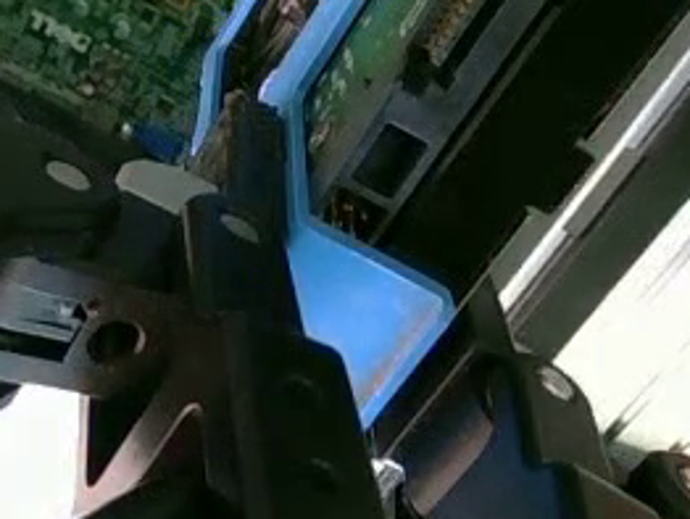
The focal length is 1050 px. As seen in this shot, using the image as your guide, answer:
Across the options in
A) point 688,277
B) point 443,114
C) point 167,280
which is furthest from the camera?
point 688,277

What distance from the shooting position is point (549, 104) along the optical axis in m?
0.13

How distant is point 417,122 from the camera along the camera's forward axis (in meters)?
0.13

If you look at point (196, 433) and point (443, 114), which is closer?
point (196, 433)

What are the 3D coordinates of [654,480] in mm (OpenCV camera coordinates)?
(35, 25, 120)

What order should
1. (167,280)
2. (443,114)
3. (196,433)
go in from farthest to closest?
(443,114)
(167,280)
(196,433)

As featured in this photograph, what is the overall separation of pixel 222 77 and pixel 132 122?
9.64 inches

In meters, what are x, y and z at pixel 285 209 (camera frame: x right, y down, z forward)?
(-0.007, -0.006, 0.129)

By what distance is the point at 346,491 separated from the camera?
0.270 feet

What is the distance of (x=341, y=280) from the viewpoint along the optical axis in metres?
0.13

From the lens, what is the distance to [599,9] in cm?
12.6

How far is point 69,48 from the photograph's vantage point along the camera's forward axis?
0.44 metres

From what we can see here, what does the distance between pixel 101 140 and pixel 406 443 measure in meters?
0.29

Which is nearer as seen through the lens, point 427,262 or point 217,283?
point 217,283

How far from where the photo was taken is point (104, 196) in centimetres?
10.7

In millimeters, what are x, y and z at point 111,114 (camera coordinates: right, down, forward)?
(-102, -63, 452)

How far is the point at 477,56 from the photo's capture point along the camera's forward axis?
129 mm

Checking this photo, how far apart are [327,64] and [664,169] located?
7.15 inches

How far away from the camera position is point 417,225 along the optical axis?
0.14 metres

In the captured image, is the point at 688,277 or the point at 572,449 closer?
the point at 572,449

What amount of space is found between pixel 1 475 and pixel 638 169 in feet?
1.33

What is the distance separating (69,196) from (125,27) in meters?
0.34
